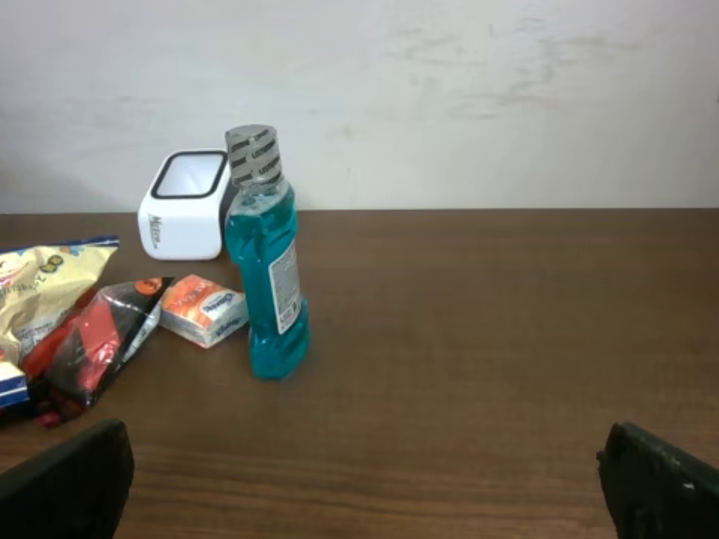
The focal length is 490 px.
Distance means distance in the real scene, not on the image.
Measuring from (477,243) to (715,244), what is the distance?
0.812 ft

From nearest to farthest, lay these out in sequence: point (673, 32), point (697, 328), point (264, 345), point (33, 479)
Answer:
point (33, 479) → point (264, 345) → point (697, 328) → point (673, 32)

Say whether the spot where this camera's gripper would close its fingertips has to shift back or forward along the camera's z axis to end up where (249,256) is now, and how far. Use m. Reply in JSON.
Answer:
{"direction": "forward", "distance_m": 0.213}

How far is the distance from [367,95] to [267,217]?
328 mm

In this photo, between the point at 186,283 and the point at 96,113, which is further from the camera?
the point at 96,113

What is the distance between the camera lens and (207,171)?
0.55 meters

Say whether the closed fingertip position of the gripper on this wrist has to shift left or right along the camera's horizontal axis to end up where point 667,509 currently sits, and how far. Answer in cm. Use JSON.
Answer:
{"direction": "right", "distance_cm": 4.7}

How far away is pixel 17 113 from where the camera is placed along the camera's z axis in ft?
2.04

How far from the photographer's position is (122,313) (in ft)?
1.24

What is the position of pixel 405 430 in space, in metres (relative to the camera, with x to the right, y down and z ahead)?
(0.030, 0.104, 0.313)

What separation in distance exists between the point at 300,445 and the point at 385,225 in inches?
13.18

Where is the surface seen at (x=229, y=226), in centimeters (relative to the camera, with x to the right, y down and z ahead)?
(-8.0, -2.6, 30.2)

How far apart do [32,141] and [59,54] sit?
5.03 inches

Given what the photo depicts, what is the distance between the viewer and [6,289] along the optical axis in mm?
341

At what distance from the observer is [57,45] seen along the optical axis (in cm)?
57.5

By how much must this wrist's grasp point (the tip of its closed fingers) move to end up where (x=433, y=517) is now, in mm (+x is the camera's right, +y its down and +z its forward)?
(39, 98, 164)

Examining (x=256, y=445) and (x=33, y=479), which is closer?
(x=33, y=479)

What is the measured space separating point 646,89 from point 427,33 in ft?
0.83

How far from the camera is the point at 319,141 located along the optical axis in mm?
603

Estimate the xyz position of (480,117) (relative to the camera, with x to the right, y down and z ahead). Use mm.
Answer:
(143, -179, 570)

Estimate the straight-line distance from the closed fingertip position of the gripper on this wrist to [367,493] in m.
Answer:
0.20

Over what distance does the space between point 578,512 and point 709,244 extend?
1.272 feet

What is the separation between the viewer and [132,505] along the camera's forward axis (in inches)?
10.88

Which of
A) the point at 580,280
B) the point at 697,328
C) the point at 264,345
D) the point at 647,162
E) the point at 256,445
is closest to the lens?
the point at 256,445

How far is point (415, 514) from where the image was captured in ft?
0.86

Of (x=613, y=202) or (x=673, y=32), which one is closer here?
(x=673, y=32)

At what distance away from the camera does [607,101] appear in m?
0.55
